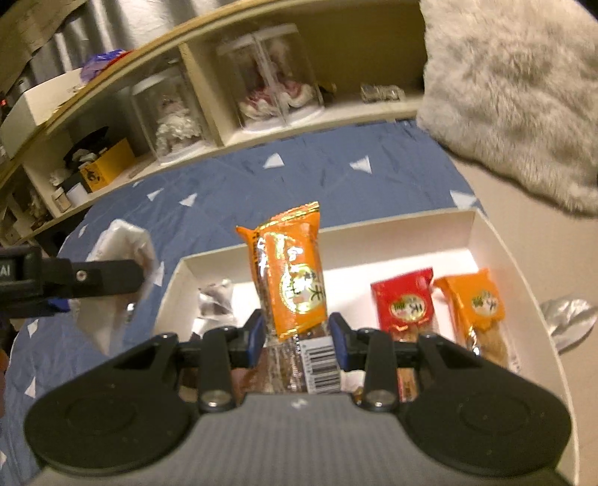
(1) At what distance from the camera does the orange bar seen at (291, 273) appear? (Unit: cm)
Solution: 13.7 centimetres
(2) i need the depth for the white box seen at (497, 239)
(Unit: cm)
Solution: 20.1 centimetres
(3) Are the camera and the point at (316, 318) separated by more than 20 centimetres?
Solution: No
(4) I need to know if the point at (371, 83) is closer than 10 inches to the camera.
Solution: No
